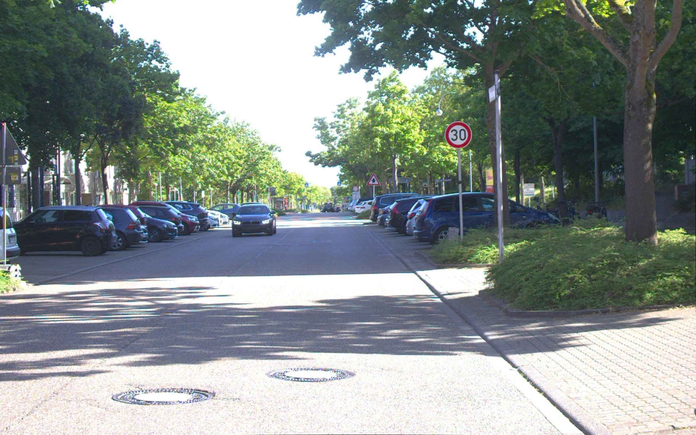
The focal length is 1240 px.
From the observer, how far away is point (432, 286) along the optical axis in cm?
2255

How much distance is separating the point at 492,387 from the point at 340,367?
1676 millimetres

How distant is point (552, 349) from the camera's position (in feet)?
41.2

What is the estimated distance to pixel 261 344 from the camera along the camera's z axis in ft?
44.0

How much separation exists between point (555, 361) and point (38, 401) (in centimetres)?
486

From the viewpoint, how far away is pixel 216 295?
20.5 metres

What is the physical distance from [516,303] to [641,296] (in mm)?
2155

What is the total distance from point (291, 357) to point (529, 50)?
701 inches

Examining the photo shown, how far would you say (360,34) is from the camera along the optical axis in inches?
1125

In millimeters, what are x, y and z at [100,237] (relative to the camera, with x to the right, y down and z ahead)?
(-7275, 730, 36842)

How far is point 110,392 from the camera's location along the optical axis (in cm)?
987

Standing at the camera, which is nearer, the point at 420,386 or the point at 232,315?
the point at 420,386

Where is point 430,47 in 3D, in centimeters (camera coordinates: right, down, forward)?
(209, -405, 3060)

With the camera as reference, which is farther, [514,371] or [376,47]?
[376,47]

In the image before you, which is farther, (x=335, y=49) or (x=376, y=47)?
(x=376, y=47)

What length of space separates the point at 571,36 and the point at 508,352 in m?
16.1

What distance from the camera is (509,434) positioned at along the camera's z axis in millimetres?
8366

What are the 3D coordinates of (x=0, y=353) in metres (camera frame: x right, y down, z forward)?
(-3.51, 1.42, 12.62)

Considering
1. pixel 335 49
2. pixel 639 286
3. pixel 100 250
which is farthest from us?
pixel 100 250

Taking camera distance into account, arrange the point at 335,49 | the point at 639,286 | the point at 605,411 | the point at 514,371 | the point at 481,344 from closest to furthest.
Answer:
the point at 605,411 → the point at 514,371 → the point at 481,344 → the point at 639,286 → the point at 335,49

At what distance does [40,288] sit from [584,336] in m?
13.3

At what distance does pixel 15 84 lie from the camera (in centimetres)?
3034

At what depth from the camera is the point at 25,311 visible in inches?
707
